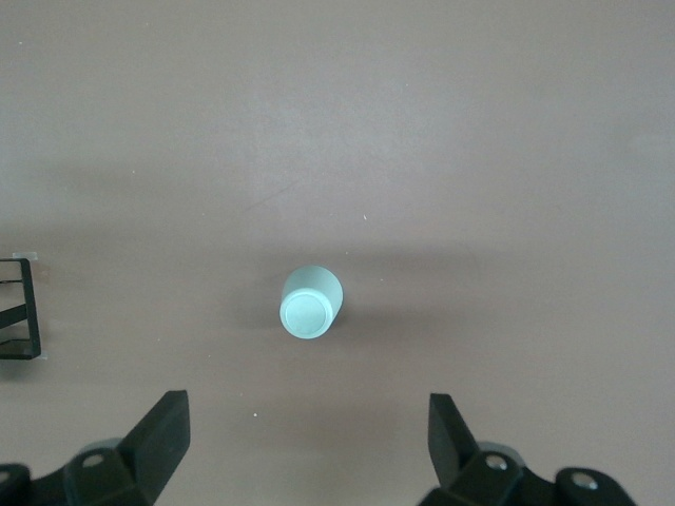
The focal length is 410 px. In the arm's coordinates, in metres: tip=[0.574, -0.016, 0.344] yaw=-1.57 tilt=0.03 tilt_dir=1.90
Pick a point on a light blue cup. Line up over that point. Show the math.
Light blue cup: at (312, 290)
Going straight down, the gripper lands at: (336, 267)
Offset right in the picture ≈ -0.023 m
Offset up in the picture ≈ -0.012 m
Picture right, in the arm's axes = (cos(yaw), sin(yaw)) = (cos(-1.57), sin(-1.57)) = (0.001, -1.000)
Picture up, in the arm's axes = (-sin(yaw), cos(yaw)) = (1.000, 0.001)
Move = offset right · picture right + offset up · picture up = -0.023 · (0.001, -1.000) + (-0.012) · (1.000, 0.001) = (-0.012, 0.023) m
New position = tip + move = (0.574, -0.016) + (-0.012, 0.023) = (0.562, 0.007) m
Length of the move = √((-0.012)² + 0.023²) = 0.026 m
Lined up before the move (within 0.02 m)? 0.026 ≥ 0.02, so no
